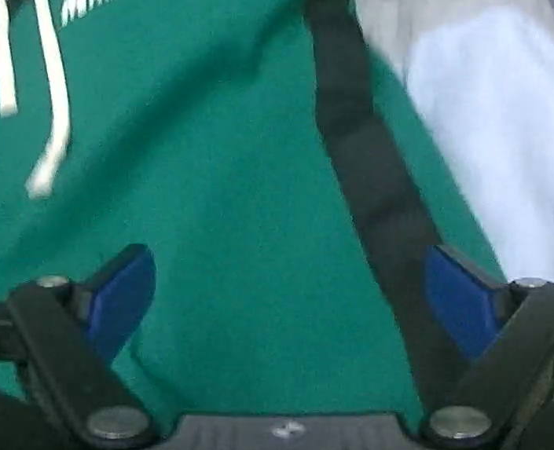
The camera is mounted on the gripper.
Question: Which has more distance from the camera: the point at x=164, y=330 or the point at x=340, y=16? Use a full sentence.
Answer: Measured from the camera, the farther of the point at x=340, y=16 and the point at x=164, y=330 is the point at x=340, y=16.

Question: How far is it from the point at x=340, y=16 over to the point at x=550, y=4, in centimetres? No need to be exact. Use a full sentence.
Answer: Between the point at x=340, y=16 and the point at x=550, y=4, the distance is 13 cm.

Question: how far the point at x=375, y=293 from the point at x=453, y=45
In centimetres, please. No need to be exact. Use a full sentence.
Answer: The Euclidean distance from the point at x=375, y=293 to the point at x=453, y=45 measures 16 cm.

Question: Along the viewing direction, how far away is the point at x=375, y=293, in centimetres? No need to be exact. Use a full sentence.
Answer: From the look of it, the point at x=375, y=293 is 25 cm from the camera.

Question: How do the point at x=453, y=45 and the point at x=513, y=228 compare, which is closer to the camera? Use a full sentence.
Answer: Looking at the point at x=453, y=45 and the point at x=513, y=228, what sits nearer the lens is the point at x=513, y=228.

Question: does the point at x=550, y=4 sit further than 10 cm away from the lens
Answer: Yes

